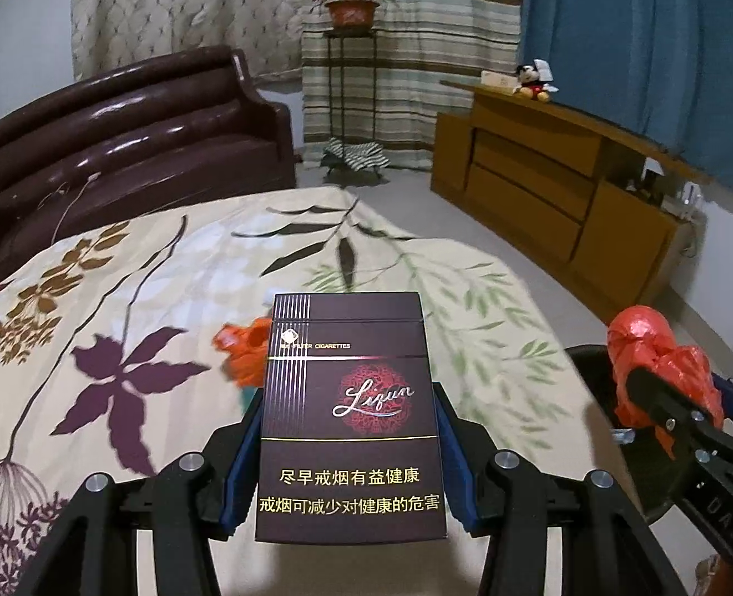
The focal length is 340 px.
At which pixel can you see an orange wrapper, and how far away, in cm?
(246, 349), 18.0 cm

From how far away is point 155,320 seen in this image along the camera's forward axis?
9.18 inches

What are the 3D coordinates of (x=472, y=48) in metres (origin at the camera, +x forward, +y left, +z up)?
(1.576, -0.657, 1.502)

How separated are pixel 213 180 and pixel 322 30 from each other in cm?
126.7

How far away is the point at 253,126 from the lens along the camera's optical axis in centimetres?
173.4

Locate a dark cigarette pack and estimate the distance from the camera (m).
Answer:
(350, 415), 0.097 m

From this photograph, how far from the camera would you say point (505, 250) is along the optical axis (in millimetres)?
1468

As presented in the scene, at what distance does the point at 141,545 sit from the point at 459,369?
0.707ft

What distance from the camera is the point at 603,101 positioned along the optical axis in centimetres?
114.7

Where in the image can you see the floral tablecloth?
[66, 293]

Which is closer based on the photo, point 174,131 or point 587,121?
point 587,121

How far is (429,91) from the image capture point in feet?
6.002

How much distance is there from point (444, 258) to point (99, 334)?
31.5 cm

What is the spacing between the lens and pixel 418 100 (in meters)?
1.888

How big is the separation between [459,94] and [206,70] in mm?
1589

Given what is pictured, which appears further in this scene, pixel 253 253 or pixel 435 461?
pixel 253 253

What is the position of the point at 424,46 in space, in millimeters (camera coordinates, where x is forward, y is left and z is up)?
(1649, -376, 1533)

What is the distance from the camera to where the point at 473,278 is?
286 mm

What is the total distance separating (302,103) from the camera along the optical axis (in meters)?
2.054
